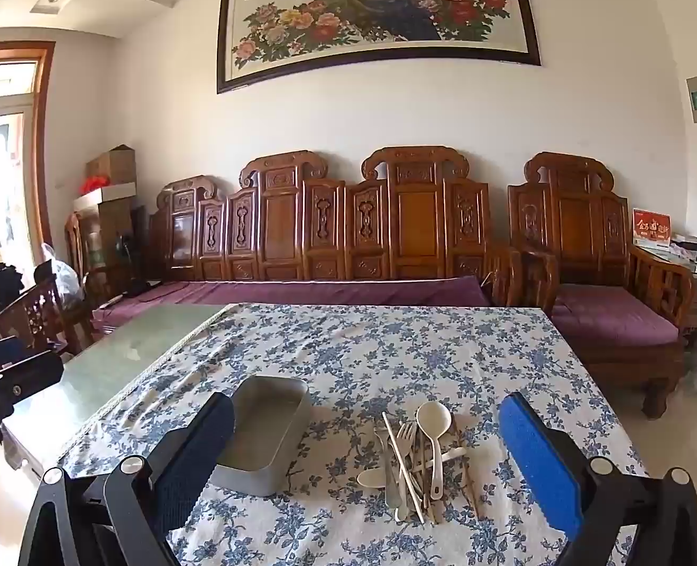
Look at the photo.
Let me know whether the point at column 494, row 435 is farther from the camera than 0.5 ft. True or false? True.
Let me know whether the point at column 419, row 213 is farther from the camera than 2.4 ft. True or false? True.
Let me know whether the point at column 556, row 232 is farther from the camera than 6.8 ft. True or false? False.
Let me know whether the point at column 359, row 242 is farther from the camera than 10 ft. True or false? False.
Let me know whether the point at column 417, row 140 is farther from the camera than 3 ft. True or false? True.
